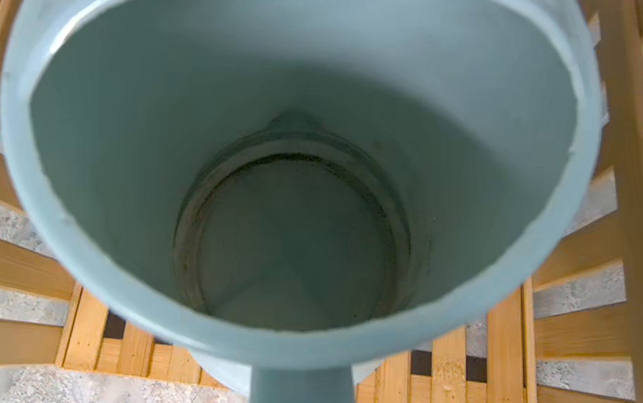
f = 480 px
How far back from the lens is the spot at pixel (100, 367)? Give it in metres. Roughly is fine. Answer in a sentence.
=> The depth is 0.29 metres.
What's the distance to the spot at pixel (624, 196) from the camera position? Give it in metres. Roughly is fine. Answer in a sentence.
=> It's roughly 0.20 metres from the lens.
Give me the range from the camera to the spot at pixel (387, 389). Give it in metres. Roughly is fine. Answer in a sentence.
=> It's about 0.29 metres away.
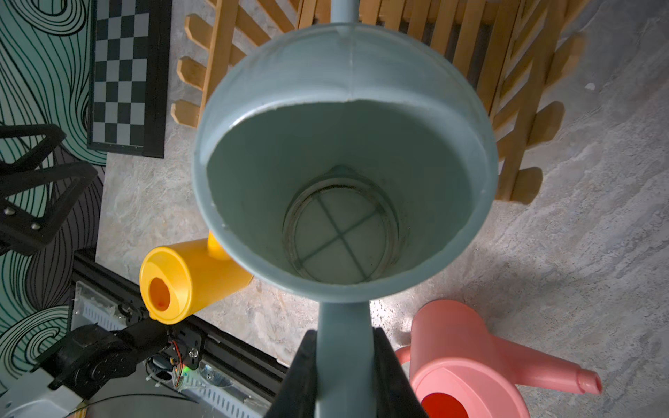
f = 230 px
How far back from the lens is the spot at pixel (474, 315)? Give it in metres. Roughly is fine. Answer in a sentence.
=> The depth is 0.28 metres.
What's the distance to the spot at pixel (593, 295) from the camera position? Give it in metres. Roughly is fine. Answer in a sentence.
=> It's roughly 0.26 metres from the lens.
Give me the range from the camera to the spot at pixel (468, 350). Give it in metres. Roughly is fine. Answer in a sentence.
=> It's about 0.21 metres away.
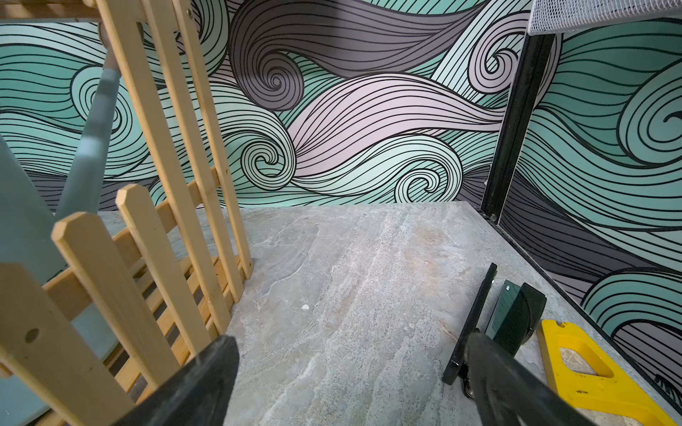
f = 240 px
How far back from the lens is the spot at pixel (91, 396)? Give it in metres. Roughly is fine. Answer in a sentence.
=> The depth is 0.12 metres.
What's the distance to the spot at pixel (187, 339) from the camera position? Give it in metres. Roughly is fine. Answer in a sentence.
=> It's roughly 0.19 metres from the lens.
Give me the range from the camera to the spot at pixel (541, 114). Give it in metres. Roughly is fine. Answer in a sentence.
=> It's about 0.41 metres away.
